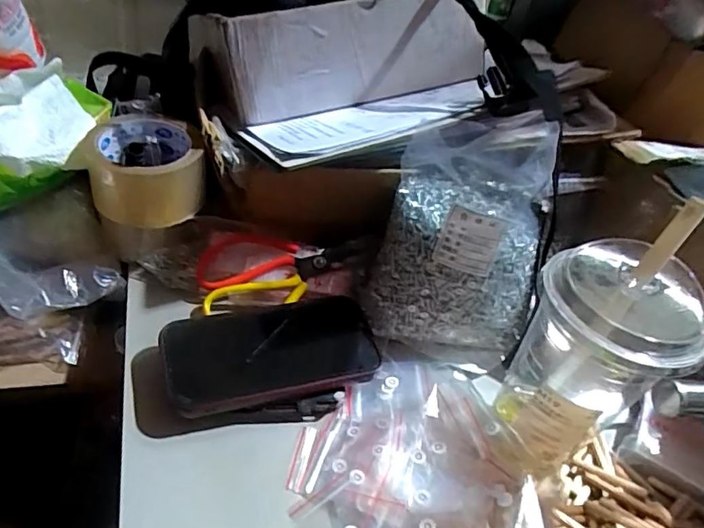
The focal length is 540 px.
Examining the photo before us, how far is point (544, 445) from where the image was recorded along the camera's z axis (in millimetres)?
374

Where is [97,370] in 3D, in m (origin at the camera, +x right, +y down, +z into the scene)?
(-0.238, 0.100, 0.488)

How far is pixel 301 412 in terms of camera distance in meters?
0.396

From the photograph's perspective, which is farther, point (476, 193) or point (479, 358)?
point (479, 358)

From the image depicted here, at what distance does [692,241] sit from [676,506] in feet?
0.628

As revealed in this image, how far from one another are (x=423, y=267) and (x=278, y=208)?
0.460 ft

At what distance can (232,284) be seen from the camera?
18.17 inches

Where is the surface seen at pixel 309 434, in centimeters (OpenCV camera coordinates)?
(-3.1, 12.4, 39.3)

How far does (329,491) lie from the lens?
357 millimetres

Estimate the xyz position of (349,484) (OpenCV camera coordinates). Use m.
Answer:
(-0.002, 0.146, 0.357)

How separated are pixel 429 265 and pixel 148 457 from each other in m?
0.244

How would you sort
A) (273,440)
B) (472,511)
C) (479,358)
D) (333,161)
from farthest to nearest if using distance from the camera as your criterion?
(479,358) → (333,161) → (273,440) → (472,511)

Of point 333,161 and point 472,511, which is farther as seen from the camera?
point 333,161

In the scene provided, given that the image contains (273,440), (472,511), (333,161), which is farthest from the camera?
(333,161)

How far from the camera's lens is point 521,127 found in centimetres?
46.8

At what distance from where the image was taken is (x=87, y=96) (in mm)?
472

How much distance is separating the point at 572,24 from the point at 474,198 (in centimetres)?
34.9

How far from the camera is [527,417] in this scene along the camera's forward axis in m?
0.371

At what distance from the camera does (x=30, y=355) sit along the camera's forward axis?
46.2cm

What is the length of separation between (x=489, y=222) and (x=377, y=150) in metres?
0.106

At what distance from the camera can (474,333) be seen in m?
0.449

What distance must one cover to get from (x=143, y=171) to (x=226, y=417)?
200mm
